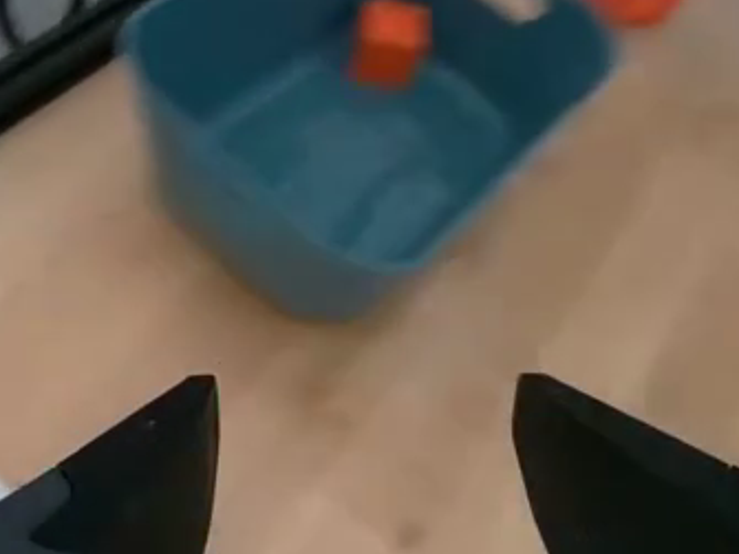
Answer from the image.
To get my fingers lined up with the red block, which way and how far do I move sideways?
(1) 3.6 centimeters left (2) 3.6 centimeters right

2

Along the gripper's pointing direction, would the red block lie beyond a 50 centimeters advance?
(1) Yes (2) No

2

